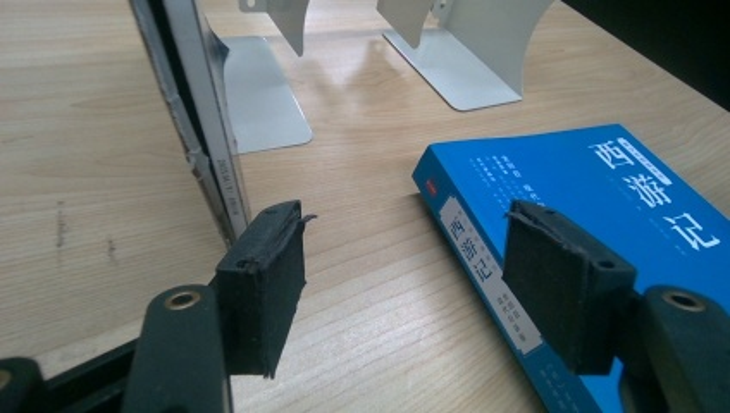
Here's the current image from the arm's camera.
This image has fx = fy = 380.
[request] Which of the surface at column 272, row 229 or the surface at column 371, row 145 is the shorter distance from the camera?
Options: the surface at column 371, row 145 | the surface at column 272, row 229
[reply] the surface at column 272, row 229
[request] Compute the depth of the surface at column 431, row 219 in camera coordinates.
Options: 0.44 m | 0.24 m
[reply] 0.24 m
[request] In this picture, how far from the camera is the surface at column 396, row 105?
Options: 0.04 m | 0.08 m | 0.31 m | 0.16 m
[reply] 0.31 m
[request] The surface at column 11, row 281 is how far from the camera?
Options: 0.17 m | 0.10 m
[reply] 0.17 m
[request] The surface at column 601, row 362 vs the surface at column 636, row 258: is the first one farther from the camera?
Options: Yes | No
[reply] No
